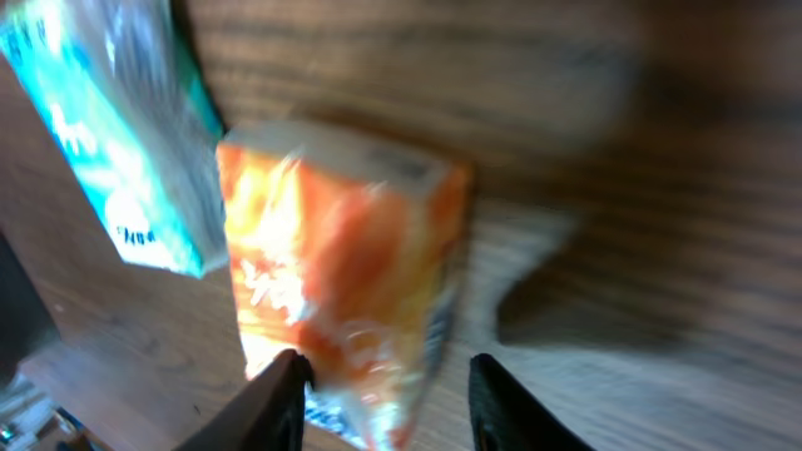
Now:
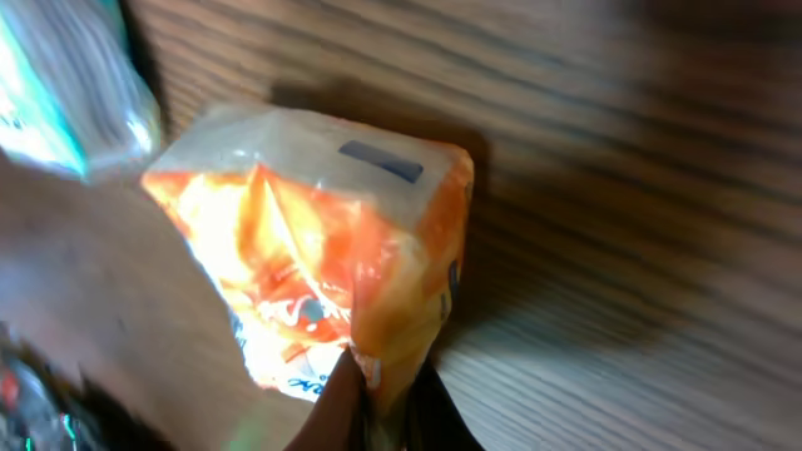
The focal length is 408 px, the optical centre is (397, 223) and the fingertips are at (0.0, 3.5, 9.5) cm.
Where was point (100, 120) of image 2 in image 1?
[213, 231]
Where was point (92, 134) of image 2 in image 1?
[207, 244]
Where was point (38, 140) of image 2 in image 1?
[163, 253]
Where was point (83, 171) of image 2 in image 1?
[199, 274]
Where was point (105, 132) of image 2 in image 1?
[216, 240]
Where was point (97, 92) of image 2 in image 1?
[210, 208]
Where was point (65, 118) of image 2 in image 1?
[188, 234]
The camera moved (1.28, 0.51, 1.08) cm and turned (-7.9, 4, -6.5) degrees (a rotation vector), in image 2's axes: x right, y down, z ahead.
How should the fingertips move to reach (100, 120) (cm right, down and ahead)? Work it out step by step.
In image 1: (213, 231)
Lens distortion: small
With the camera's turn undone = (213, 231) rotated by (7.9, -4, 6.5) degrees = (179, 150)
Disparity in x = 179 - 100 = 79 px
Pixels from centre = 179 - 397 = -218 px
Depth = (focal length × move right - pixels from centre × move ahead) / disparity = (408 × 1.28 - (-218) × 1.08) / 79 = (522.24 - (-235.44)) / 79 = 757.68 / 79 = 9.6 cm
Right of the camera ≈ -7.1 cm
Down from the camera ≈ -2.5 cm
Offset = (right, down, depth) - fingertips = (-7.1, -2.5, 9.6) - (0.0, 3.5, 9.5) = (-7.1, -6.0, 0.1) cm
Between the fingers? no
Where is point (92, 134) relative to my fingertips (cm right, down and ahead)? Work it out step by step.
In image 1: (207, 244)
Lens distortion: small
With the camera's turn undone = (207, 244) rotated by (7.9, -4, 6.5) degrees = (172, 163)
Disparity in x = 172 - 92 = 80 px
Pixels from centre = 172 - 397 = -225 px
Depth = (focal length × move right - pixels from centre × move ahead) / disparity = (408 × 1.28 - (-225) × 1.08) / 80 = (522.24 - (-243)) / 80 = 765.24 / 80 = 9.6 cm
Right of the camera = (x - centre x) × depth / focal length = (92 - 397) × 9.6 / 408 = -7.2 cm
Down from the camera = (y - centre y) × depth / focal length = (134 - 223) × 9.6 / 408 = -2.1 cm
Offset = (right, down, depth) - fingertips = (-7.2, -2.1, 9.6) - (0.0, 3.5, 9.5) = (-7.2, -5.6, 0.1) cm
Between the fingers? no
